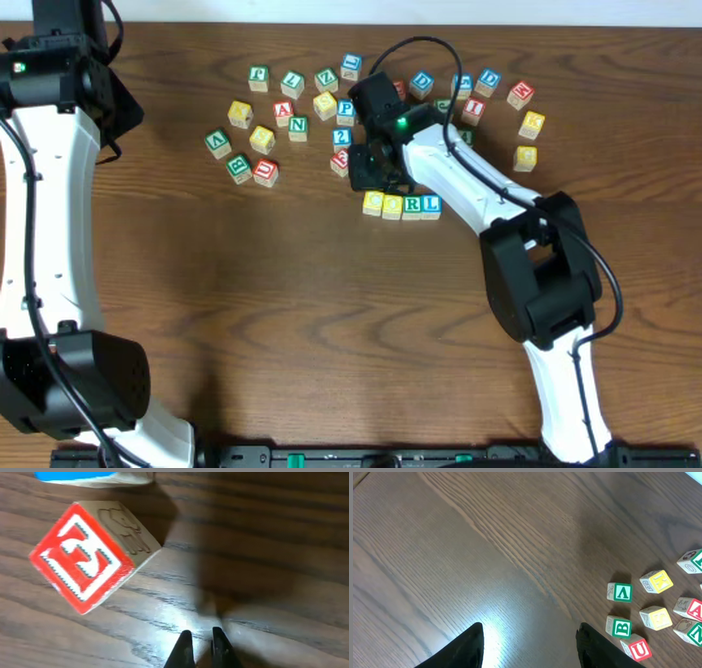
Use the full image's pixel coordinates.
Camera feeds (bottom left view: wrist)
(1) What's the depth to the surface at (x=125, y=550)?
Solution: 0.080 m
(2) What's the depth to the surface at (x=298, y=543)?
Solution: 0.092 m
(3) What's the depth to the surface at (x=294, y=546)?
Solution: 0.092 m
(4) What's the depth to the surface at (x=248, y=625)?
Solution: 0.106 m
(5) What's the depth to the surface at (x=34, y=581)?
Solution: 0.131 m
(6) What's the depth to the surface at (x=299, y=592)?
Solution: 0.096 m
